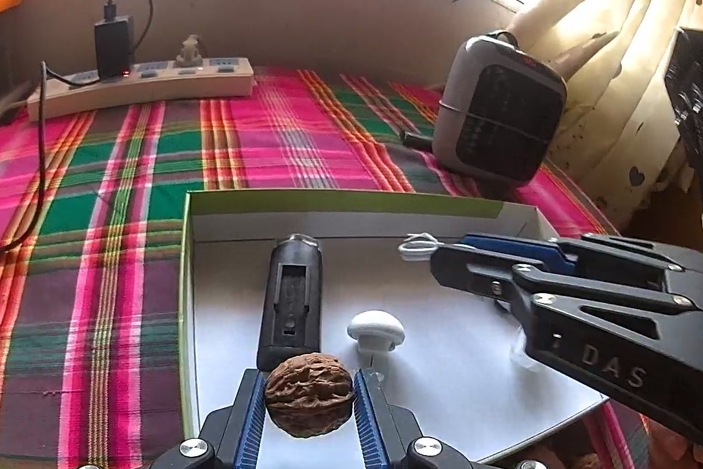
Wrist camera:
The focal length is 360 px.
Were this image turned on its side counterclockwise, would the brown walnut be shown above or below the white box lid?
below
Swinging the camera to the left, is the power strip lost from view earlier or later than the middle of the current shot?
later
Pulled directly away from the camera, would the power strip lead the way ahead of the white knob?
yes
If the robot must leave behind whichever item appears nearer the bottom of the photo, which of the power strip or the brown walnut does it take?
the power strip
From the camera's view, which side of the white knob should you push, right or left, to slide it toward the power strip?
right
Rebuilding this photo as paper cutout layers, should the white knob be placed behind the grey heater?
no
